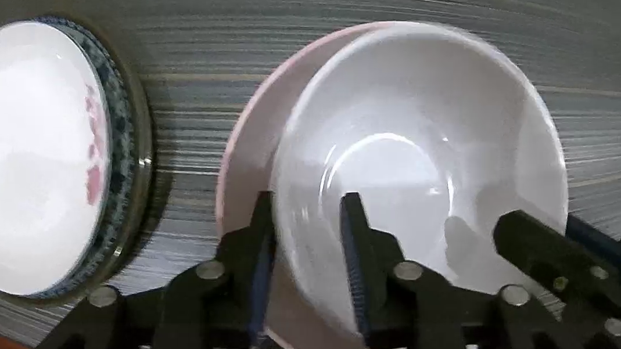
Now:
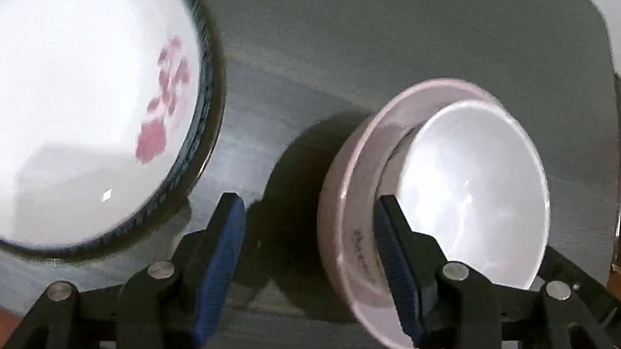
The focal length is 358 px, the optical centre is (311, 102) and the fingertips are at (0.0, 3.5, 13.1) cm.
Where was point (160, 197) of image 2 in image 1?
[104, 232]
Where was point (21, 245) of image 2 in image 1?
[29, 296]
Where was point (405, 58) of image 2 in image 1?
[364, 13]
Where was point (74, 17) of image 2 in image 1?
[21, 97]
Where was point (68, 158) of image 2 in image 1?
[44, 215]
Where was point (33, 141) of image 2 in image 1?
[19, 208]
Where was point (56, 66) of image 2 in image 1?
[19, 141]
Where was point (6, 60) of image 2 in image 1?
out of view
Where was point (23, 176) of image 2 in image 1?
[20, 238]
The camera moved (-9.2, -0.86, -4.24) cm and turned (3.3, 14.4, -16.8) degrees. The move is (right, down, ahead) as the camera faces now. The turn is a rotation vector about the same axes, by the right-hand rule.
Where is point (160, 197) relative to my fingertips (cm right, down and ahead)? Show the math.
Match in image 1: (104, 232)
Lens distortion: too large to triangulate
Depth ≈ 17.6 cm
Right of the camera ≈ -8.2 cm
Down from the camera ≈ 5.1 cm
Offset = (right, down, depth) - fingertips = (-8.2, 5.1, 17.6) - (0.0, 3.5, 13.1) = (-8.2, 1.6, 4.5) cm
Between the fingers? no
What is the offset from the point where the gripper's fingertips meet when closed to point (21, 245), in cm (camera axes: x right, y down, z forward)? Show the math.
Match in image 1: (29, 296)
Lens distortion: too large to triangulate
Depth ≈ 13.8 cm
Right of the camera ≈ -16.3 cm
Down from the camera ≈ 8.0 cm
Offset = (right, down, depth) - fingertips = (-16.3, 8.0, 13.8) - (0.0, 3.5, 13.1) = (-16.3, 4.5, 0.7) cm
Between the fingers? no
